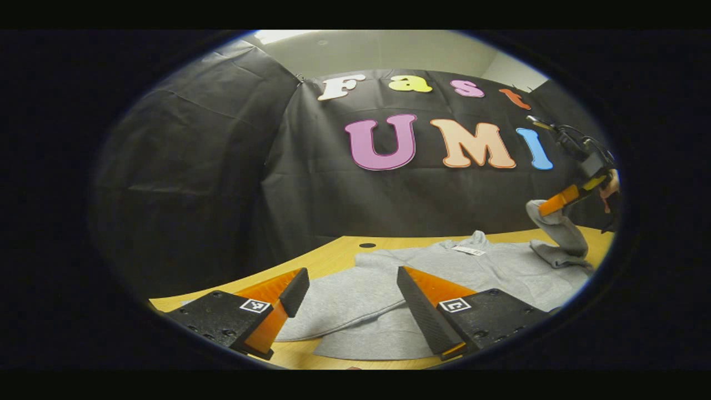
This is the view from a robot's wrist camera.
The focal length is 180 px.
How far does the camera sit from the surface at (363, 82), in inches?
27.6 in
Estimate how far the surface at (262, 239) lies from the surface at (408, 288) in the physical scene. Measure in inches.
30.8 in
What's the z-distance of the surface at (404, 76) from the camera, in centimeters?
64.5 cm
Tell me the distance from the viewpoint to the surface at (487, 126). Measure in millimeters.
549 mm
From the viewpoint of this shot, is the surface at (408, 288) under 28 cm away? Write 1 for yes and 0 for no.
1
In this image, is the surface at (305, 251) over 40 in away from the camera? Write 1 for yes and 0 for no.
0
